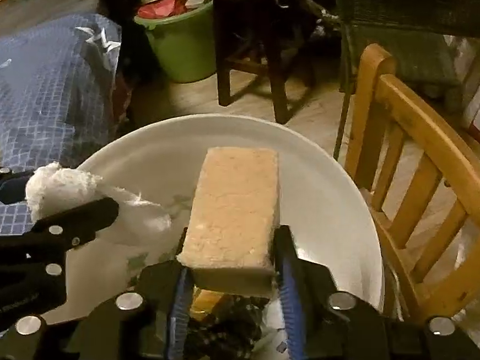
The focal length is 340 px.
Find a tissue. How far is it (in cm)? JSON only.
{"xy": [66, 188], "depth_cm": 16.8}
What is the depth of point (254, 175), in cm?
12.7
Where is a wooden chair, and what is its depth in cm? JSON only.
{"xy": [459, 170], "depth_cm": 23.8}
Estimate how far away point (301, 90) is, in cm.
120.9
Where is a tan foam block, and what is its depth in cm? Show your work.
Location: (234, 210)
Edge pixels: (190, 216), (277, 224)
Apparent span = sqrt((277 - 190)^2 + (224 - 216)^2) = 87 px
Actual span: about 3.0 cm
Depth = focal length * actual span / apparent span = 340 * 3.0 / 87 = 11.7 cm
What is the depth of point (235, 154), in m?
0.136
